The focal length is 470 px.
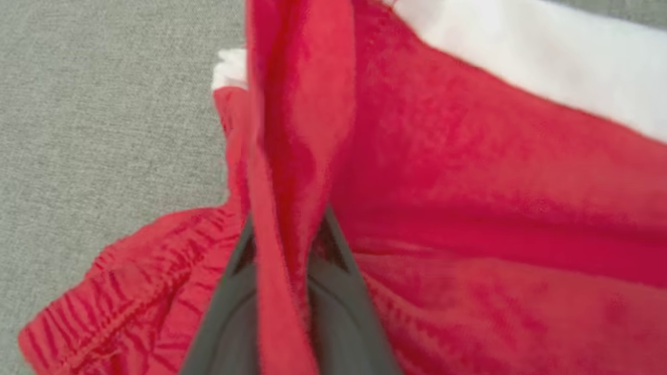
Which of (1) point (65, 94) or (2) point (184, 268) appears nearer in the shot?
(2) point (184, 268)

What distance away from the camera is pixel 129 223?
175 millimetres

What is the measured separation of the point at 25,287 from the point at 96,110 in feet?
0.27

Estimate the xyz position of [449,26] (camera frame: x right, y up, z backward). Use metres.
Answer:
(0.032, 0.044, -0.132)

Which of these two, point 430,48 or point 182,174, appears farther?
point 182,174

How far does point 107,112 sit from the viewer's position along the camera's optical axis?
20.0cm

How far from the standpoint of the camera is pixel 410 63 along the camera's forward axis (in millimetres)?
130

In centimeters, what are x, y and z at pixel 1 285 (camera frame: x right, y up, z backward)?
(-14.0, -4.2, -18.5)

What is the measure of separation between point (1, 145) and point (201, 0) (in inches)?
4.89

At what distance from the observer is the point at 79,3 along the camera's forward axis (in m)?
0.24

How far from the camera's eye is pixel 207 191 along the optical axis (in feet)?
0.56

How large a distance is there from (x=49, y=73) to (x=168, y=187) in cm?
11.2

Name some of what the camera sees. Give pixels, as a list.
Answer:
- red-and-white garment (520, 203)

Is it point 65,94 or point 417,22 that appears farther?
point 65,94

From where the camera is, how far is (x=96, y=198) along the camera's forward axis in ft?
0.61

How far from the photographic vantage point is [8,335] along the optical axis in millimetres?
176

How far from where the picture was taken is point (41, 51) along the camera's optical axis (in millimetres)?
234
